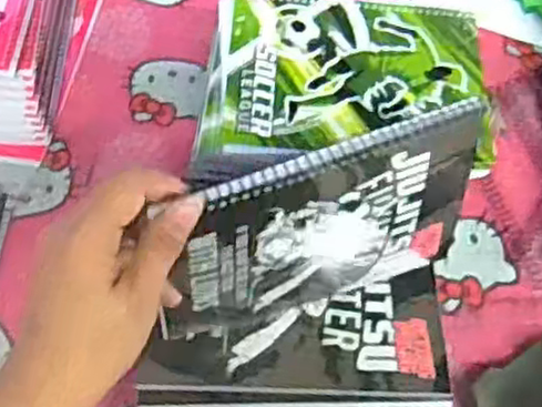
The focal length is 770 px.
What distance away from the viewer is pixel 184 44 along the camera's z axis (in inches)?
28.47

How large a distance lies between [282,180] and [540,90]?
40.4cm

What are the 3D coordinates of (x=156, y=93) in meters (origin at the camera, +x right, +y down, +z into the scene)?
(-0.106, -0.102, 0.695)

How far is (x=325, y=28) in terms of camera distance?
0.61 m

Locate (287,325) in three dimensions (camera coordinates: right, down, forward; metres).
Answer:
(0.009, 0.077, 0.519)

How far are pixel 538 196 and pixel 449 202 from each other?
0.719ft

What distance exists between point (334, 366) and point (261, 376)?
47mm

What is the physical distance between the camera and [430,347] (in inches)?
20.49

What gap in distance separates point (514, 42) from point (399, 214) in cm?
35.4

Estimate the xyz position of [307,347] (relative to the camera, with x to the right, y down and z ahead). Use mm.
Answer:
(22, 90, 516)

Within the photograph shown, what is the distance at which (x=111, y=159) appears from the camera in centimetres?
66.5

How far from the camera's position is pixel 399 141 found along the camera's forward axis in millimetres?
424

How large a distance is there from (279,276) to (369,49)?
0.715 ft

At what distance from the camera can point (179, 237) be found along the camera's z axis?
0.38 metres

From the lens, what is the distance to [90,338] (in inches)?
14.29

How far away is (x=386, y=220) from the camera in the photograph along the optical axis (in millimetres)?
480

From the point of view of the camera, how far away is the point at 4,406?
359mm
